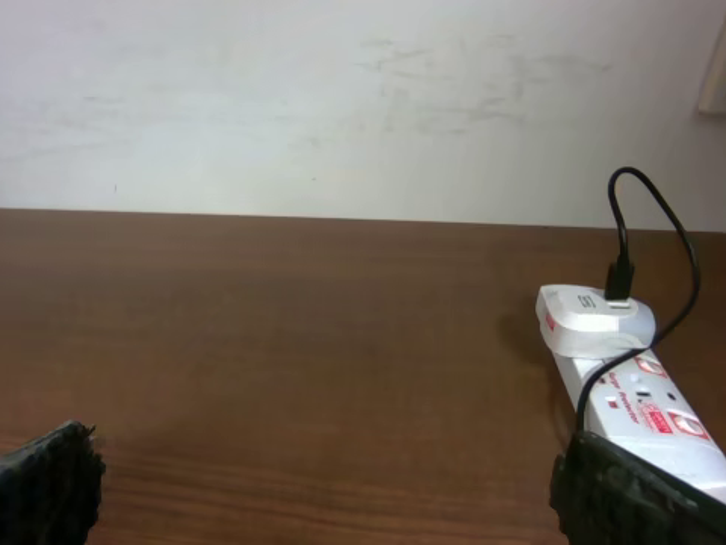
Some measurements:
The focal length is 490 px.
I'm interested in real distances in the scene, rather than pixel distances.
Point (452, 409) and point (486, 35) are 38.8 cm apart.
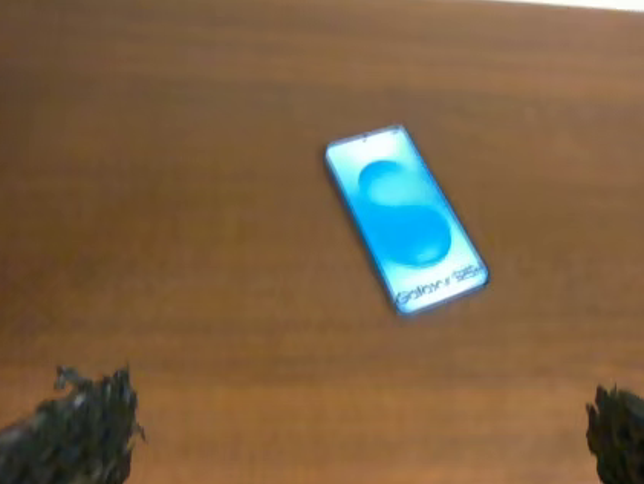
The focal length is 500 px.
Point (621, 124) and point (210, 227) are 38.8 cm apart.
